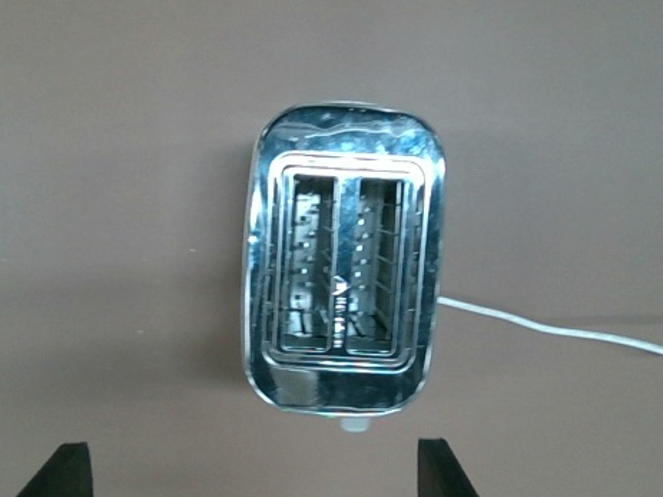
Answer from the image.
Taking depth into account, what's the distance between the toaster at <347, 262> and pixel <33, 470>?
about 46.6 cm
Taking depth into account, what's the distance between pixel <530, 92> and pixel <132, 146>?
about 44.0 cm
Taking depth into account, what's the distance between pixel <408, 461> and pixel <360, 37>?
about 47.9 cm
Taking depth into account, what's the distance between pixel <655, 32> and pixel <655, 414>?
about 43.0 cm
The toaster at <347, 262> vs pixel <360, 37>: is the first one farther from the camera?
no
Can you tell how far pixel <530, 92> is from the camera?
about 62.1 cm
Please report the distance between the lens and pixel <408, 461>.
about 64.5 cm
